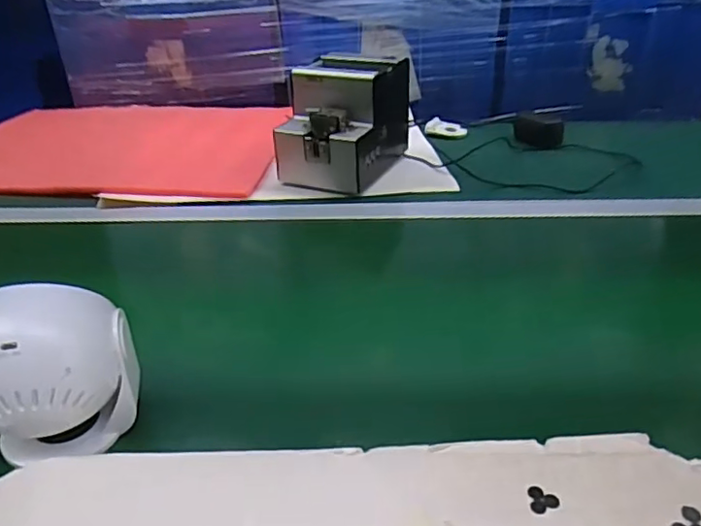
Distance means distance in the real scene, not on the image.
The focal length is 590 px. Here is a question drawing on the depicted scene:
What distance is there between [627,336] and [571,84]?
487mm

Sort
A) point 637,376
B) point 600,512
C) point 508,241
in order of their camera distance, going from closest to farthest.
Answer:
point 600,512 → point 637,376 → point 508,241

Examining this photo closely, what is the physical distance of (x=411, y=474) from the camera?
38.1 cm

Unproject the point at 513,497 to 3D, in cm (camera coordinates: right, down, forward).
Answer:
(10.2, 14.7, 36.8)

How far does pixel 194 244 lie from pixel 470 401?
0.64 m

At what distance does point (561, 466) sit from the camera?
0.39 m

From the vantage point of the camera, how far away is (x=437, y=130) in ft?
3.30

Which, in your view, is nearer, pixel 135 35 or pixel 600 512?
pixel 600 512

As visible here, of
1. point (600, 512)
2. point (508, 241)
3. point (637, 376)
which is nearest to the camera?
point (600, 512)

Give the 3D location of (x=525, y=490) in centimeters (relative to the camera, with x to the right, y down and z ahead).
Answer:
(11.1, 14.5, 37.2)

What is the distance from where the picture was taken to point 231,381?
4.005ft

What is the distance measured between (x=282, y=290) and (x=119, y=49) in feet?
1.83

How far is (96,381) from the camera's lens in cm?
38.0

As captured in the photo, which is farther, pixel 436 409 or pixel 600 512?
pixel 436 409

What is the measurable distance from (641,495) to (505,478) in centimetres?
8.4

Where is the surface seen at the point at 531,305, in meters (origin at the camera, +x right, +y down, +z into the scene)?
(0.359, 0.084, 1.162)

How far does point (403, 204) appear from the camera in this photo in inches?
31.24

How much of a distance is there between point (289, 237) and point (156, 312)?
310 mm

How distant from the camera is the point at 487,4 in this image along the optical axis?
1051 millimetres

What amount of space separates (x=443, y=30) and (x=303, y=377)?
74.1cm

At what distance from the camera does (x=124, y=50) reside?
108.8cm

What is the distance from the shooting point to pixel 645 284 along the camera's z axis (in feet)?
3.42

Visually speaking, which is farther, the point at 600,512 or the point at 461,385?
the point at 461,385
